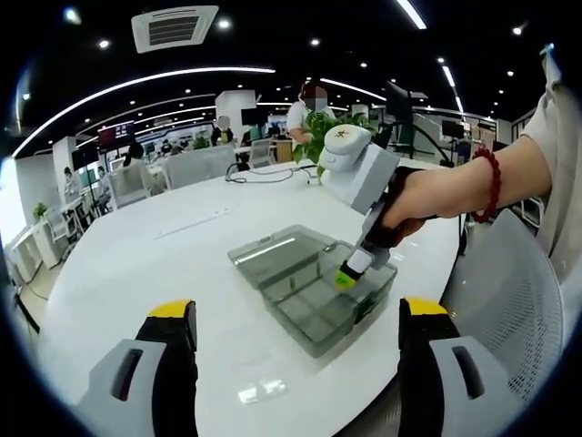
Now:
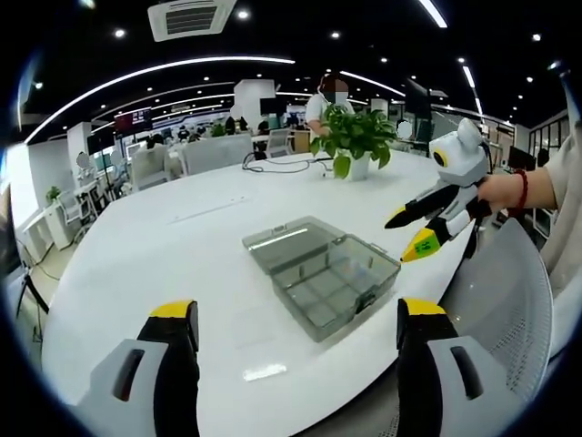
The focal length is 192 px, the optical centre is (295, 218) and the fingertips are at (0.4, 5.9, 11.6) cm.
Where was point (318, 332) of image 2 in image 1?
[316, 347]
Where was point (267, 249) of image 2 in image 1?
[255, 262]
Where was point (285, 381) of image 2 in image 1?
[284, 400]
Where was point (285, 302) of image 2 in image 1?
[278, 317]
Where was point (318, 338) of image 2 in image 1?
[316, 353]
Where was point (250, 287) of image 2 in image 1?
[239, 303]
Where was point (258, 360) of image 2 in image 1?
[254, 379]
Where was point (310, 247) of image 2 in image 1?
[300, 257]
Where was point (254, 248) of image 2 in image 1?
[240, 262]
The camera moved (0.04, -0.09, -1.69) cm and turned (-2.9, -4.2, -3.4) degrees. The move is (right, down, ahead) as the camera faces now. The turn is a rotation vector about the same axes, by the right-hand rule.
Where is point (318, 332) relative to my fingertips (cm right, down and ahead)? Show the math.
In image 1: (316, 347)
Lens distortion: too large to triangulate
Depth ≈ 18.2 cm
Right of the camera ≈ 2.5 cm
Down from the camera ≈ 12.5 cm
From the fingertips = (right, down, depth) - fingertips = (2.5, 12.5, 18.2) - (0.4, 5.9, 11.6) = (2.1, 6.6, 6.6) cm
Between the fingers? no
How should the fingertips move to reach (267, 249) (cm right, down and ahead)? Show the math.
In image 1: (255, 262)
Lens distortion: small
Without the rotation = (255, 262) rotated by (2.9, 4.2, 3.4) degrees = (268, 249)
Shift in x = 268 - 267 = 1 px, too small to triangulate
Depth ≈ 33.2 cm
Right of the camera ≈ -4.9 cm
Down from the camera ≈ 5.6 cm
From the fingertips = (right, down, depth) - fingertips = (-4.9, 5.6, 33.2) - (0.4, 5.9, 11.6) = (-5.3, -0.3, 21.6) cm
Between the fingers? no
